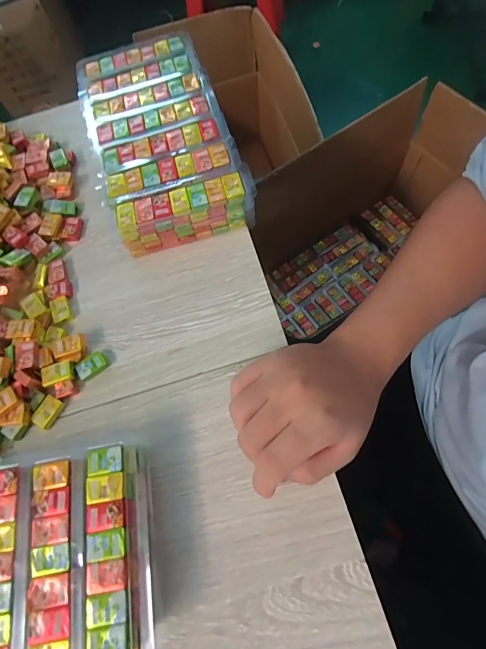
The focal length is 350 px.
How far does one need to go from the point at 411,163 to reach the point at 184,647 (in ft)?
3.275

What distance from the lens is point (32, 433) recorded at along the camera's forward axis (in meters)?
0.303

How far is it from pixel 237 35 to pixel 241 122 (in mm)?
233

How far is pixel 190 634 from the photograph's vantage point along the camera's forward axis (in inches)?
9.52

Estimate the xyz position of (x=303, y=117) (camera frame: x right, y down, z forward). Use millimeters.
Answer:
(148, -509, 850)

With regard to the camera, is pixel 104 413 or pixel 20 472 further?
pixel 104 413

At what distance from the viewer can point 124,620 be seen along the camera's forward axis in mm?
212

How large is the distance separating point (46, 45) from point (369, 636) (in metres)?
1.903

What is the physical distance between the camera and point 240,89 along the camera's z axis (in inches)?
43.73

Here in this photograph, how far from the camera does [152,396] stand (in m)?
0.302

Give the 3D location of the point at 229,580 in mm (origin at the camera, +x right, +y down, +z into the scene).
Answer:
(-10, 185, 250)

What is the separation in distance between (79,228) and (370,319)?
31.1cm

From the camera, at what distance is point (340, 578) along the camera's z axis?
0.793 feet

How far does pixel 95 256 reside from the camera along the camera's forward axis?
1.192ft

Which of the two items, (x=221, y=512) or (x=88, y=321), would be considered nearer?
(x=221, y=512)

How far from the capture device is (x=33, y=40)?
130.6cm

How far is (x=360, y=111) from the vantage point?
51.84 inches

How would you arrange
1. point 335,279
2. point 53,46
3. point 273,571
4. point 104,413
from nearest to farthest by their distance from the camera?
1. point 273,571
2. point 104,413
3. point 335,279
4. point 53,46

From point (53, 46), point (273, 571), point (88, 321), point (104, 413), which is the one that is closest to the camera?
point (273, 571)

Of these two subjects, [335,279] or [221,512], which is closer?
[221,512]

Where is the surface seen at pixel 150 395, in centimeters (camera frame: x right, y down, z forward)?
(-8.1, 6.2, 30.3)

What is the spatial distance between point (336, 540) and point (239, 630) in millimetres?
89

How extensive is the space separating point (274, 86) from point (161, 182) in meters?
0.856
